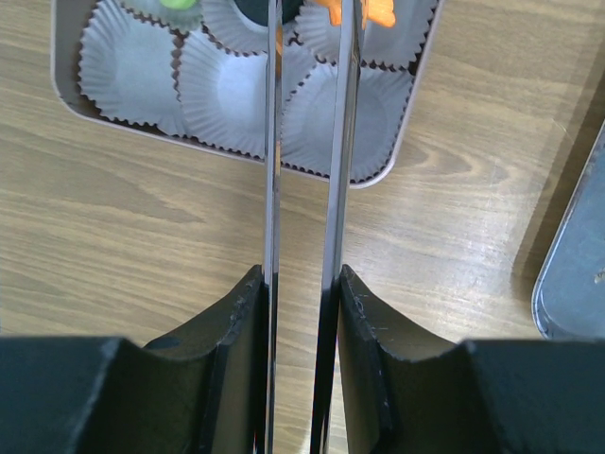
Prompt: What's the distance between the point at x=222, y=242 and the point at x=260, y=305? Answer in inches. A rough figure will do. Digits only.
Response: 6

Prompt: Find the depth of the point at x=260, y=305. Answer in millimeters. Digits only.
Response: 118

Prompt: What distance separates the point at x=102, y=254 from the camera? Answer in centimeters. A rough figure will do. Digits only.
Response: 28

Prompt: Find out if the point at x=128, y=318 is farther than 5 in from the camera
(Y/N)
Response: Y

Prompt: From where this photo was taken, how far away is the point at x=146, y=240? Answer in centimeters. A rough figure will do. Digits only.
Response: 28

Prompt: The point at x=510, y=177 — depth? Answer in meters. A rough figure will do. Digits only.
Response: 0.23

